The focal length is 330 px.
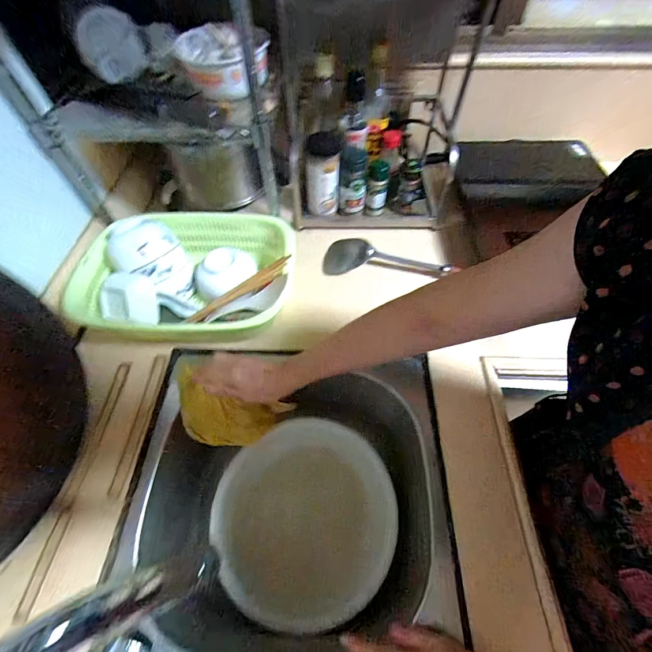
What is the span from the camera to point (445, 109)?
27.12 inches

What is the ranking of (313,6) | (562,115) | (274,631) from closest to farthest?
(274,631) < (313,6) < (562,115)

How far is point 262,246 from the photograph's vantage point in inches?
25.00

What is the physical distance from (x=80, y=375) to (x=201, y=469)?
0.782 feet

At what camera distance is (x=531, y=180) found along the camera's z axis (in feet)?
2.854

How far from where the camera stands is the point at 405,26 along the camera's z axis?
523 millimetres

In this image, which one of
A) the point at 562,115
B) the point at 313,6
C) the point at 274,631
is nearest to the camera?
the point at 274,631

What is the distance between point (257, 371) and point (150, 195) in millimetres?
552

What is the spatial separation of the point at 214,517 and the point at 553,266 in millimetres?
574

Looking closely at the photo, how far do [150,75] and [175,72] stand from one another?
0.041 meters

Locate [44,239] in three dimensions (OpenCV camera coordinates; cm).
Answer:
(-50.5, -15.6, 58.4)

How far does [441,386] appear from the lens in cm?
50.7

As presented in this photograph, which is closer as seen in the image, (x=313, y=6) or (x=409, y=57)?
(x=313, y=6)

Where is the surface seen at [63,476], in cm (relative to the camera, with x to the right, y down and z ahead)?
(-33.1, 19.0, 41.0)

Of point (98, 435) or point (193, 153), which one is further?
point (193, 153)

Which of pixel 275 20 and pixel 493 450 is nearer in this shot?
pixel 493 450

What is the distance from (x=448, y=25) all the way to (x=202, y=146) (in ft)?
1.600

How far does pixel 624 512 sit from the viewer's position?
20.2 cm

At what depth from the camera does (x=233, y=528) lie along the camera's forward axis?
524mm

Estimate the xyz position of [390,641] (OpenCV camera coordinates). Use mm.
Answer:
(71, 343, 354)

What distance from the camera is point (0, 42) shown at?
0.418 m

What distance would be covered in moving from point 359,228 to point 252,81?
0.338 meters

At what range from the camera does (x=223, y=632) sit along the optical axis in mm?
426
